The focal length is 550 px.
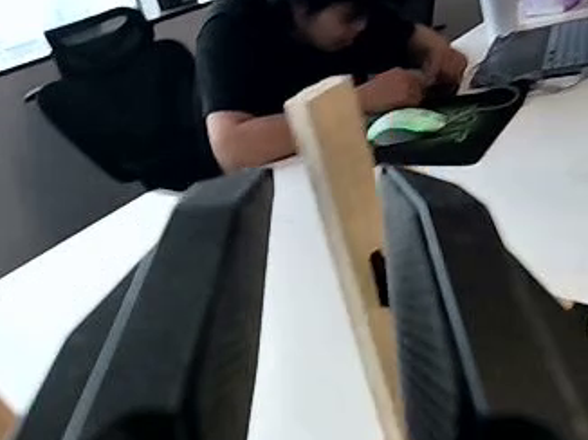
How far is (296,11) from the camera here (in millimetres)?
942

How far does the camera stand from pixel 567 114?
28.81 inches

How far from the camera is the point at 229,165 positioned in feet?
2.96

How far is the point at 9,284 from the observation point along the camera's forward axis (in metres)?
0.75

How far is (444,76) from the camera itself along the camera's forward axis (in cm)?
96.3

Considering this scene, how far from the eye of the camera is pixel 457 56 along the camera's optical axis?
972 millimetres

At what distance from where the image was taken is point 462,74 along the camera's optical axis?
0.98m

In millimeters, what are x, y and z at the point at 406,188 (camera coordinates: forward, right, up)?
(82, 17, 5)

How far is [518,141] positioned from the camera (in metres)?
0.70

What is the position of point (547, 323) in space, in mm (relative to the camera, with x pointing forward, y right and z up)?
(63, 29, -12)

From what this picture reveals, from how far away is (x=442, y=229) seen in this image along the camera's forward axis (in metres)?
0.07
